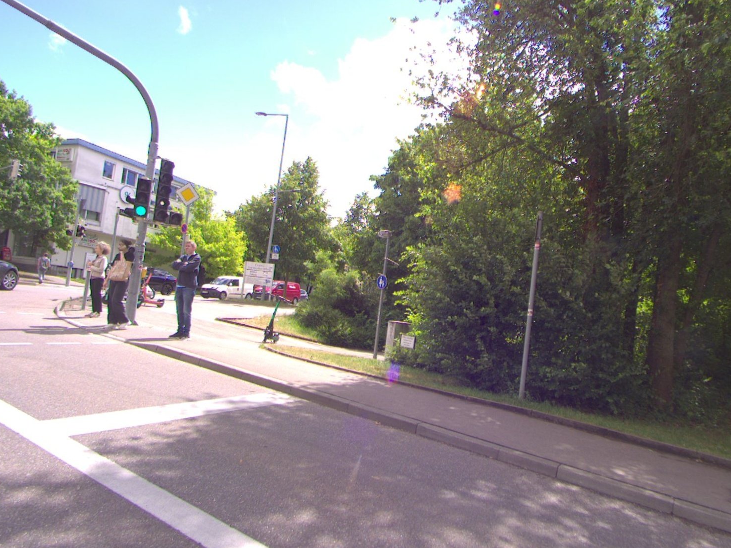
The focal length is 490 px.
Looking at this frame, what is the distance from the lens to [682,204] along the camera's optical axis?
794 centimetres

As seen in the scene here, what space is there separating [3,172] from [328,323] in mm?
24165

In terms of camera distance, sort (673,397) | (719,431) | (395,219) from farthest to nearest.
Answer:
(395,219) → (673,397) → (719,431)

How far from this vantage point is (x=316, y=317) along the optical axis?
68.3 ft

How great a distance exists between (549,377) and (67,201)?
1468 inches

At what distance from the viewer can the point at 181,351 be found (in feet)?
27.3

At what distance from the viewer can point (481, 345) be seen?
8322 millimetres

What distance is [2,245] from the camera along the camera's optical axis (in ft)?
165

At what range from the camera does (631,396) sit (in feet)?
26.3

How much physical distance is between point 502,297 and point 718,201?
12.4ft

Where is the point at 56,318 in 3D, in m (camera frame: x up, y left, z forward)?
(-0.98, 6.92, 11.61)

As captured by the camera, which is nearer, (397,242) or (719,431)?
(719,431)

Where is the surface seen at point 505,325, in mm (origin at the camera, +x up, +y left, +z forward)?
(-918, -2583, 8853)

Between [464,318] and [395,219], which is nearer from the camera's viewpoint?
[464,318]

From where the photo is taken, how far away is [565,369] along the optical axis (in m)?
8.32

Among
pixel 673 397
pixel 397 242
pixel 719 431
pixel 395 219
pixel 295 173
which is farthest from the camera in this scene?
pixel 295 173

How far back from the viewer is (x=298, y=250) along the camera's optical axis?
2858 cm

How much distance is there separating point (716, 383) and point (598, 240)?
199 inches

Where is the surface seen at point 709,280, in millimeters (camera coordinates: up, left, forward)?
(-120, -6587, 8922)

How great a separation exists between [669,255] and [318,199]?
22761mm

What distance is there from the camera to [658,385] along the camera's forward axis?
8.65 meters

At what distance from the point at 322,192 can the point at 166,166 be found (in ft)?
62.5

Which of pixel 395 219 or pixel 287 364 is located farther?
pixel 395 219
